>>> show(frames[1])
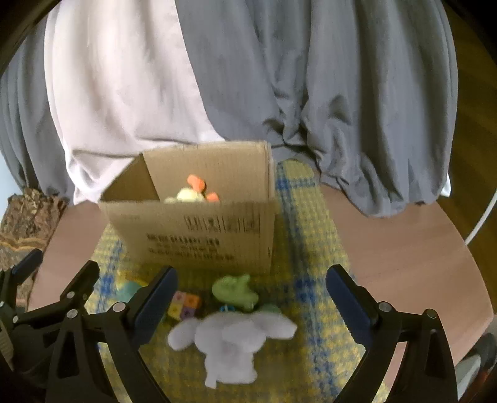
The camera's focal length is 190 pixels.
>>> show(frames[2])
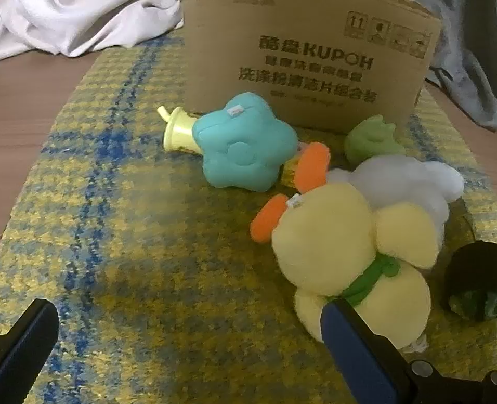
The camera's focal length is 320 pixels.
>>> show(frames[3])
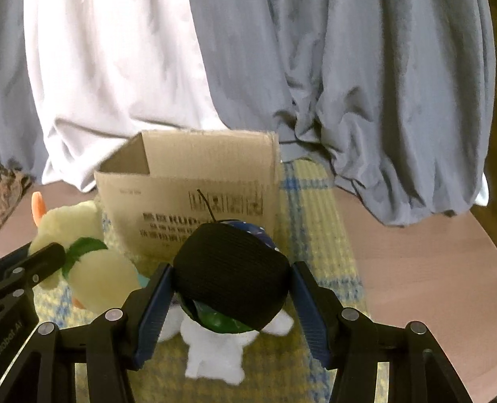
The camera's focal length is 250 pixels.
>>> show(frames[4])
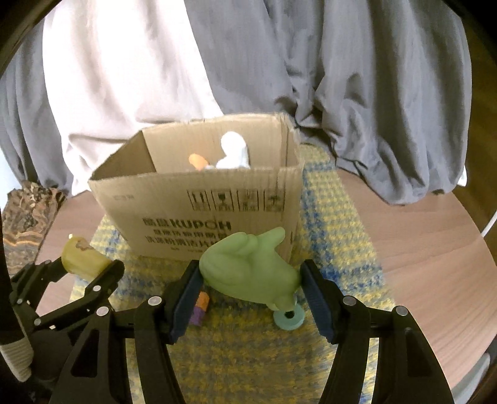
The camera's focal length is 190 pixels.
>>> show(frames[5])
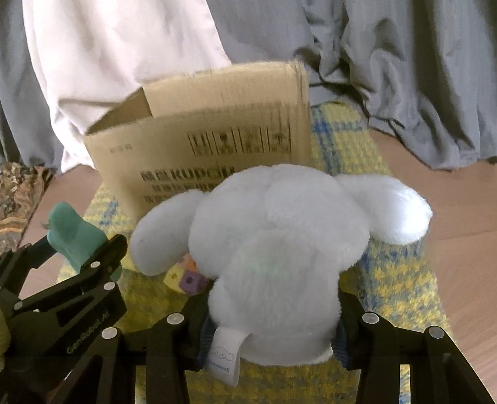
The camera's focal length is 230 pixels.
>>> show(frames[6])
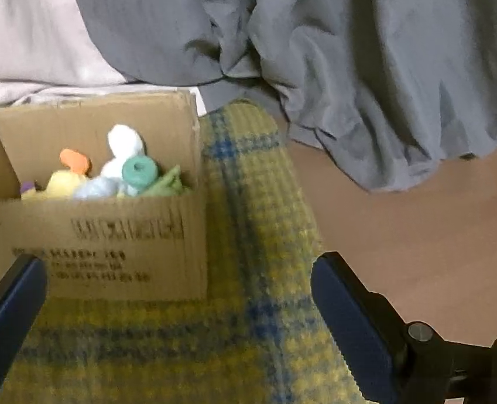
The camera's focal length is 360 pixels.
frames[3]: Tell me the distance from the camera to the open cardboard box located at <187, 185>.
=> About 25.6 cm
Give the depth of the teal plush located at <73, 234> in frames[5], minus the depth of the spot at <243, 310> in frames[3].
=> 3.1 cm
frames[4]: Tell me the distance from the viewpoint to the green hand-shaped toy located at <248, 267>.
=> About 9.4 cm
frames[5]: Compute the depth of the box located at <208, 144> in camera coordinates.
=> About 18.2 cm
